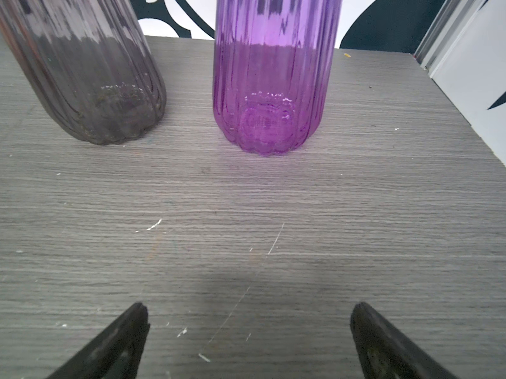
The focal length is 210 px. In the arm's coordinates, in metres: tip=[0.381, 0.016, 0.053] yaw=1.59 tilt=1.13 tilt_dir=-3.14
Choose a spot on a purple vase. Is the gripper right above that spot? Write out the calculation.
Purple vase: pixel (274, 40)
Where the gripper would land: (249, 327)
Gap right in the image ≈ 0.016 m
Gap up in the image ≈ 0.138 m
Image right, in the arm's axes = (cos(yaw), sin(yaw)) = (cos(1.59), sin(1.59)) = (-0.019, 1.000)
Image up, in the arm's axes = (-sin(yaw), cos(yaw)) = (-1.000, -0.019)
Move = gap right × image right + gap up × image up = 0.016 × (-0.019, 1.000) + 0.138 × (-1.000, -0.019) = (-0.138, 0.013) m
Goal = tip + move = (0.381, 0.016) + (-0.138, 0.013) = (0.243, 0.029) m
Length of the move = √((-0.138)² + 0.013²) = 0.139 m
Lined up (within 0.02 m)? 0.139 ≥ 0.02, so no
